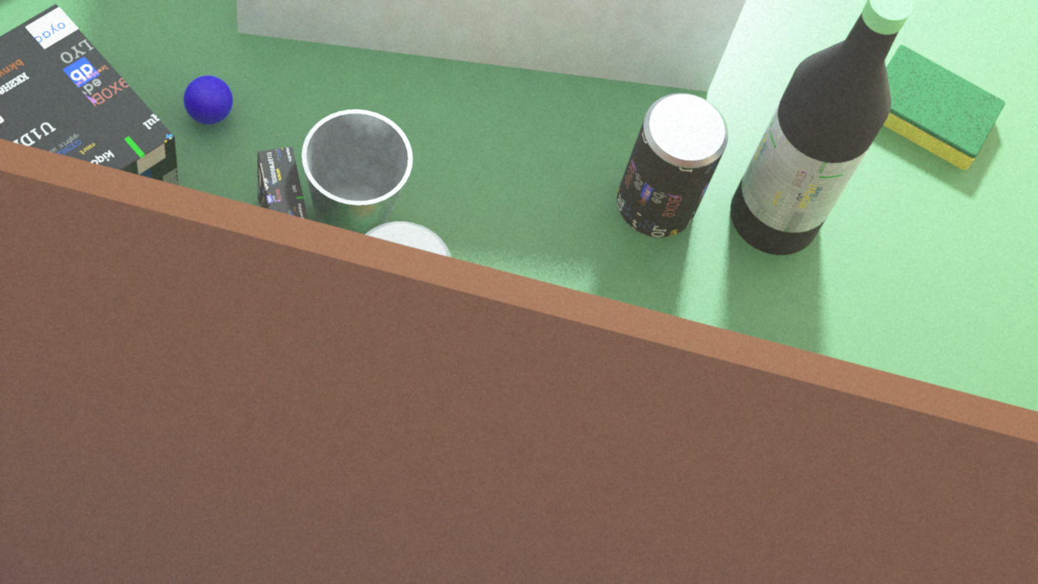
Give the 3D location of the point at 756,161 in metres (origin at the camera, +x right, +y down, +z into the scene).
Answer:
(0.186, -0.102, 1.364)

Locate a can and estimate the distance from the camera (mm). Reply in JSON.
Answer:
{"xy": [672, 164], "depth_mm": 1316}

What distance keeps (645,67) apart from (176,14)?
39.4 cm

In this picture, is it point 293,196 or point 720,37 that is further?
point 720,37

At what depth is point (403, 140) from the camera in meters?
1.329

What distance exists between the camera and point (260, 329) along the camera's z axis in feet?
3.702

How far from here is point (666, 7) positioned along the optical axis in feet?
4.554

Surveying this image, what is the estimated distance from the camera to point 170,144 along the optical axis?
131.5cm

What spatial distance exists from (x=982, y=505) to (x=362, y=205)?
495mm

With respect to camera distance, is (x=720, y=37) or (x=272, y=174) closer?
(x=272, y=174)

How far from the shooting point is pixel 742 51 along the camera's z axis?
151.4 cm

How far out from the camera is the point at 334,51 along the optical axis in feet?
4.789

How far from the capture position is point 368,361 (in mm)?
1135

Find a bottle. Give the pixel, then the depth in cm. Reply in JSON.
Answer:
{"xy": [818, 135], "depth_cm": 126.9}

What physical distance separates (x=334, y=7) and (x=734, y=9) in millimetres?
322

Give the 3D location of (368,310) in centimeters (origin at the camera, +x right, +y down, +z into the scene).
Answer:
(-9.2, 1.2, 106.8)

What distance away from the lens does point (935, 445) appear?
1.057 metres

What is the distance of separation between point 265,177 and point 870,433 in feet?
1.671
